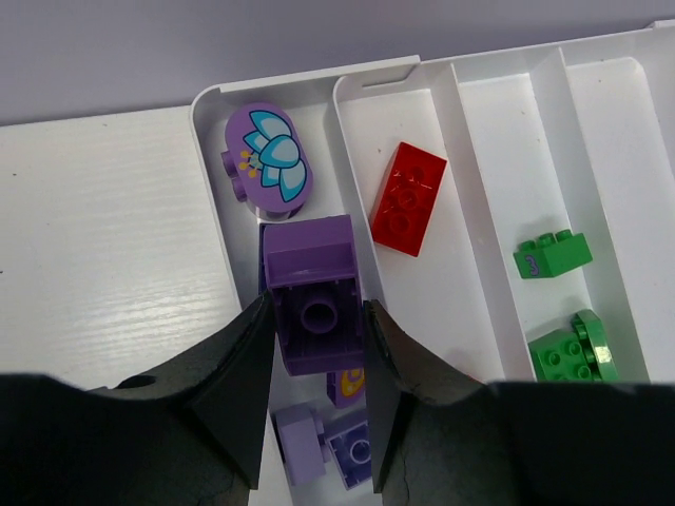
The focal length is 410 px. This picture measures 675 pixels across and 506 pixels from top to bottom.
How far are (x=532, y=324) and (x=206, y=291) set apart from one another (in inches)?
8.54

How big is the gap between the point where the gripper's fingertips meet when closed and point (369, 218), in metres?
0.124

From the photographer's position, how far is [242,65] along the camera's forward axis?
234 mm

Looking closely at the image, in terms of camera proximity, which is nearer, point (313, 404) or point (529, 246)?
point (313, 404)

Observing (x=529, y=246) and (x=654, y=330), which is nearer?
(x=529, y=246)

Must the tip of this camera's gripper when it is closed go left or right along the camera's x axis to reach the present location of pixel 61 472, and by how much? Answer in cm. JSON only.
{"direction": "left", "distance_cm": 2.0}

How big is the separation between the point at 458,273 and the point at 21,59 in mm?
264

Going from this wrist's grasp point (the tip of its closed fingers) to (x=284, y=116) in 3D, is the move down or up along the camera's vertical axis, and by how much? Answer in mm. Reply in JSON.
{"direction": "up", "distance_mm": 96}

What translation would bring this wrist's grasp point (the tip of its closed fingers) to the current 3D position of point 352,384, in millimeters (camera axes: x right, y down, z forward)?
(15, 53, 77)

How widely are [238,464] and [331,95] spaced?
22.1cm

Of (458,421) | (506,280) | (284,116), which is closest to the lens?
(458,421)

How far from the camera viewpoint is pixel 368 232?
0.231 metres

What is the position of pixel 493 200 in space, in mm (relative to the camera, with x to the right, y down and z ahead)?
(108, -38, 285)

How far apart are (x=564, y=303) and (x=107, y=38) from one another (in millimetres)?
315

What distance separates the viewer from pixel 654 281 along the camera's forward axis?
1.001 ft

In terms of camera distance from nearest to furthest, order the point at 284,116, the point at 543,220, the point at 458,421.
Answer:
the point at 458,421 → the point at 284,116 → the point at 543,220

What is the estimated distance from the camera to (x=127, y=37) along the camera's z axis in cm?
19.0

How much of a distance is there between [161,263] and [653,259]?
34.7 centimetres

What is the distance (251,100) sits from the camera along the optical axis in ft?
0.776

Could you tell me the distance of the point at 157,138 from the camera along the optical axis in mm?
250

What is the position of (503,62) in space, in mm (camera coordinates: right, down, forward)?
(113, -130, 275)

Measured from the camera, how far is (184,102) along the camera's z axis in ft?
0.841

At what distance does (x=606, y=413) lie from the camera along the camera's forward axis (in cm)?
3.2

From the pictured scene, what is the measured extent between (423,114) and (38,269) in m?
0.255

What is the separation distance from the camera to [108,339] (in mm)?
235

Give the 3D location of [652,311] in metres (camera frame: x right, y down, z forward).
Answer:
(0.234, 0.042, 0.302)

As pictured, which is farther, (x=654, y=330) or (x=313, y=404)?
(x=654, y=330)
